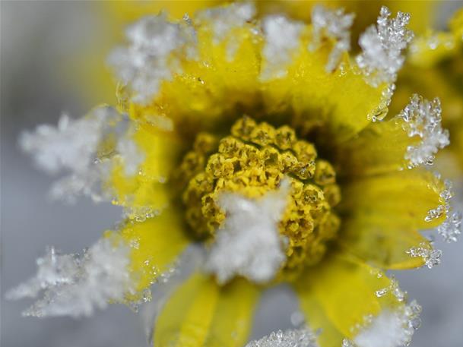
From the look of it, the yellow flower located at 252,177 is 7.0 cm from the camera.
The distance from the camera to the surface at 36,188 exceeds that to the white snow patch located at 249,238 by 3.1 cm.
The surface at 3,124 sits deeper in the scene than the flower center located at 257,178, by 2.5 cm.
The camera is separated from the surface at 435,284 by 9.2 cm.
The 3D distance between the white snow patch located at 249,238 and the white ice flake located at 78,281 comes to 1.0 cm.
